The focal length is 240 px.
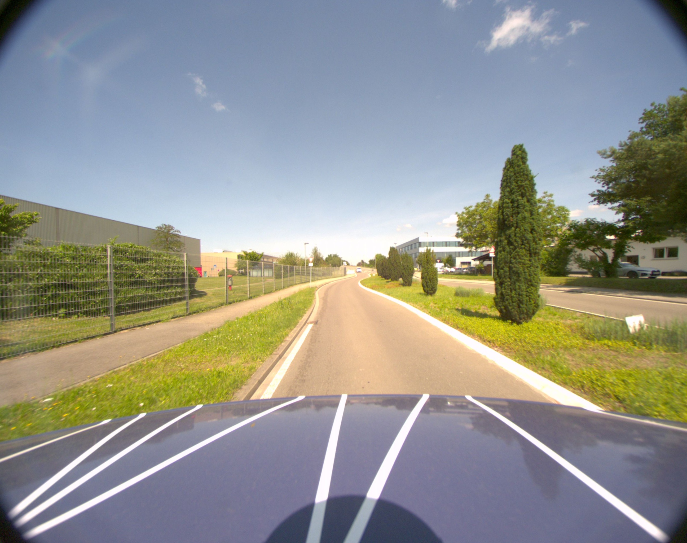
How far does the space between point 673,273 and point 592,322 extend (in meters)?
28.6

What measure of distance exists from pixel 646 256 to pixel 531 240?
109 ft

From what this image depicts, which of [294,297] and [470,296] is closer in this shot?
[470,296]

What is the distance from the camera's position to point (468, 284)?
22198 millimetres

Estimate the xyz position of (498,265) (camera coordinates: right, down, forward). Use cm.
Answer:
(364, -21, 573)

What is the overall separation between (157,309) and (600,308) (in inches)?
640

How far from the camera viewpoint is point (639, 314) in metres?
7.94

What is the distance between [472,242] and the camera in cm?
3387

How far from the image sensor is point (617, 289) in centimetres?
1303

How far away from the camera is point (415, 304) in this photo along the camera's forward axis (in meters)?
10.9

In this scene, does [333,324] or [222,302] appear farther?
[222,302]

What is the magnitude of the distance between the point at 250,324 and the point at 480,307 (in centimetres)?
904

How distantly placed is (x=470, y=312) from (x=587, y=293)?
9182 millimetres

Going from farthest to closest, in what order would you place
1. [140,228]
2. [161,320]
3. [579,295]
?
[140,228] → [579,295] → [161,320]

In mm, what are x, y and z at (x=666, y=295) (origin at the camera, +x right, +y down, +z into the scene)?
(14481, 947, 10860)

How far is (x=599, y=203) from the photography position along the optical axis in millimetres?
19070

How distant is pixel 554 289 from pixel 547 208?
17.3m

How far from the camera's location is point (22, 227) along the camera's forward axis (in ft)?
40.7

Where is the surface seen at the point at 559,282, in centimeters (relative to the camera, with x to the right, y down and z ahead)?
(1545, 59, 1739)

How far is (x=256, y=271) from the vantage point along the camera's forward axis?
14269 millimetres

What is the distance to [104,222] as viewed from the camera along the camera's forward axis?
45.6 m

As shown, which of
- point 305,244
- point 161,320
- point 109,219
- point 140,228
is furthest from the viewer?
point 140,228

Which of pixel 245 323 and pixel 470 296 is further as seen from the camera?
pixel 470 296
